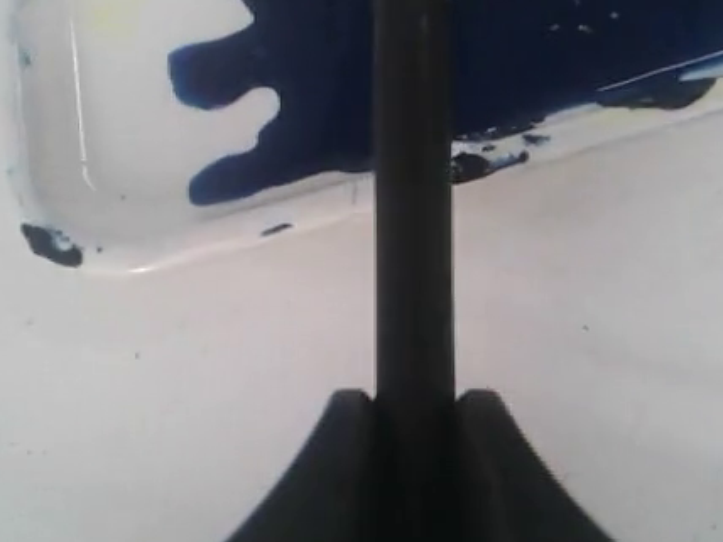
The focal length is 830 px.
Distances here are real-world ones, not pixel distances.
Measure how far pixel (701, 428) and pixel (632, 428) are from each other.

1.3 centimeters

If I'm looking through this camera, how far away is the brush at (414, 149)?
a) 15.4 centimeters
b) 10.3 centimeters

b

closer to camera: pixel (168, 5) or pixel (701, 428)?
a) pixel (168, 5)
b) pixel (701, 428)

b

